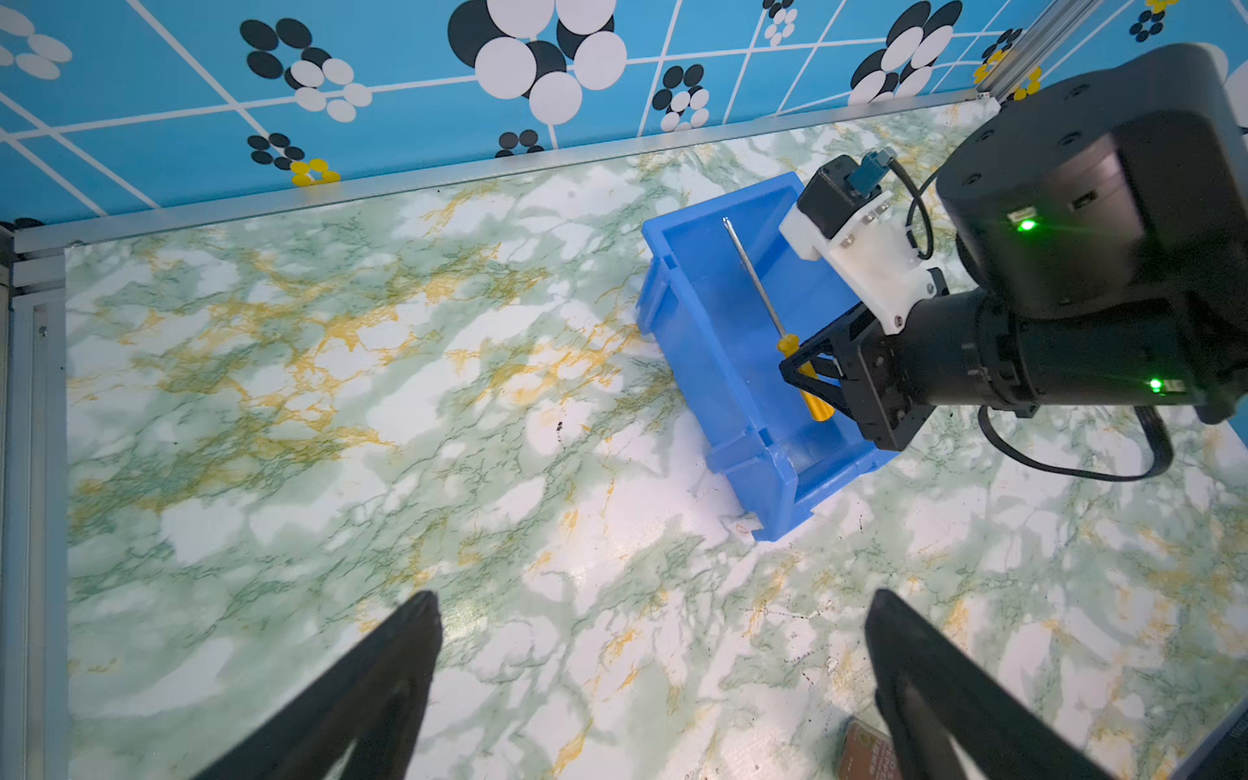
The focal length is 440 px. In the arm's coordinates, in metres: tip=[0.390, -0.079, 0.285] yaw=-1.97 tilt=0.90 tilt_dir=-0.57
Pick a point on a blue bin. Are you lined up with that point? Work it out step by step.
Blue bin: at (808, 453)
Going straight down, the gripper lands at: (566, 585)
Error right in the image ~ 0.221 m
Error up in the image ~ 0.106 m
Image right, in the arm's axes = (cos(yaw), sin(yaw)) = (cos(-1.97), sin(-1.97)) = (-0.389, -0.921)
Image up, in the arm's axes = (-sin(yaw), cos(yaw)) = (0.921, -0.389)
Move = error right * image right + error up * image up = 0.221 * (-0.389, -0.921) + 0.106 * (0.921, -0.389) = (0.012, -0.245) m
Goal = tip + move = (0.390, -0.079) + (0.012, -0.245) = (0.402, -0.324) m
Distance to move = sqrt(0.012**2 + (-0.245)**2) = 0.245 m
Lined up (within 0.02 m)? 0.245 >= 0.02, so no
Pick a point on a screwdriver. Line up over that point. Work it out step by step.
Screwdriver: at (821, 410)
Going straight down, the gripper lands at: (566, 585)
Error right in the image ~ 0.166 m
Error up in the image ~ 0.108 m
Image right, in the arm's axes = (cos(yaw), sin(yaw)) = (cos(-1.97), sin(-1.97)) = (-0.389, -0.921)
Image up, in the arm's axes = (-sin(yaw), cos(yaw)) = (0.921, -0.389)
Move = error right * image right + error up * image up = 0.166 * (-0.389, -0.921) + 0.108 * (0.921, -0.389) = (0.035, -0.195) m
Goal = tip + move = (0.390, -0.079) + (0.035, -0.195) = (0.425, -0.274) m
Distance to move = sqrt(0.035**2 + (-0.195)**2) = 0.198 m
Already lined up (within 0.02 m)? 0.198 >= 0.02, so no
